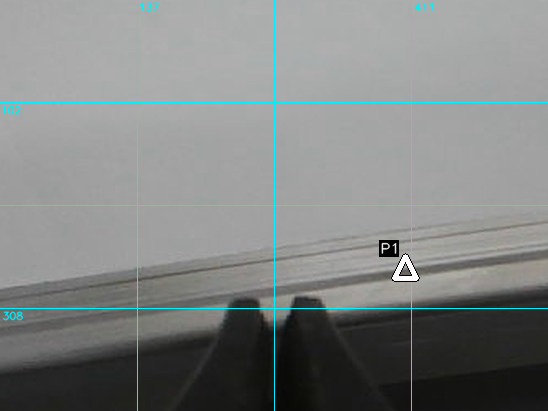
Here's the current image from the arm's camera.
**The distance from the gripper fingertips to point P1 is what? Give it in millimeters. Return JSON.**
{"value_mm": 81}

